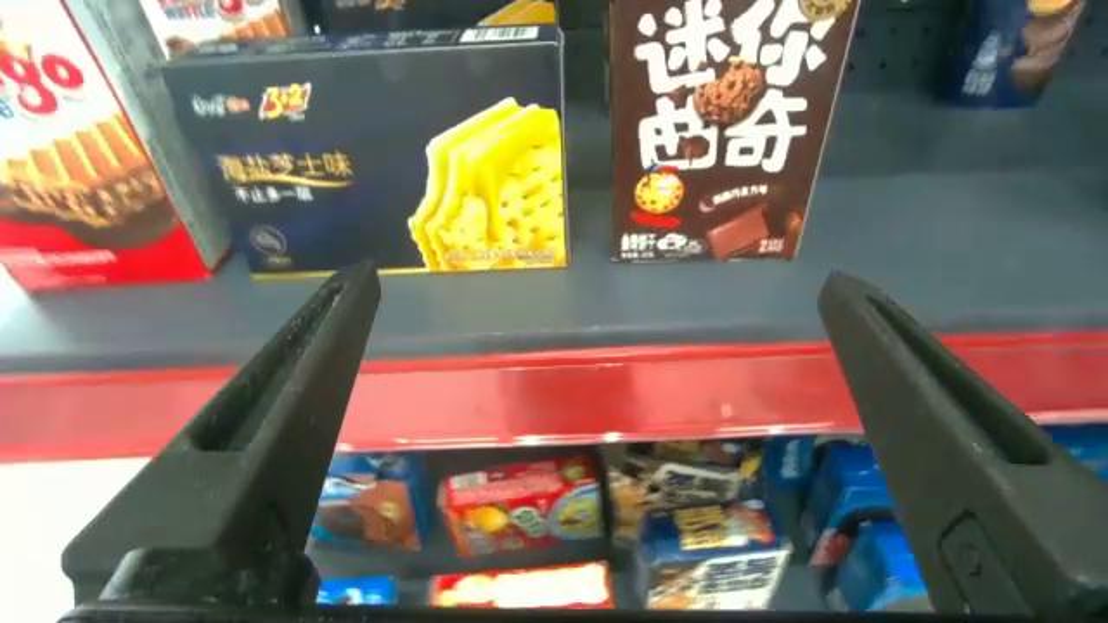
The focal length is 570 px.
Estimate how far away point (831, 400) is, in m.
0.24
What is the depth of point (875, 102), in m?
0.44
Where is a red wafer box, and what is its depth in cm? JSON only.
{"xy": [566, 587], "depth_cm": 45.8}
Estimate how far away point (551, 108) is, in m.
0.23
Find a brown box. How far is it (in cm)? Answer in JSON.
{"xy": [724, 63], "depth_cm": 22.2}
